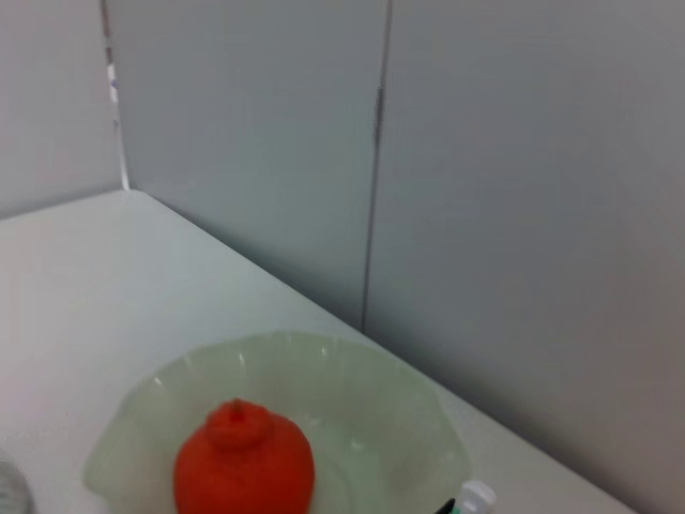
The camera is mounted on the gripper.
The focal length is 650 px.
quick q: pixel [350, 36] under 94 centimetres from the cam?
yep
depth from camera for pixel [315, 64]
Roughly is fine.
54 centimetres
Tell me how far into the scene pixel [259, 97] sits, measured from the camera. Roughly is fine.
60 centimetres
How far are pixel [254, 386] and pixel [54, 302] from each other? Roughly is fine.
25 centimetres
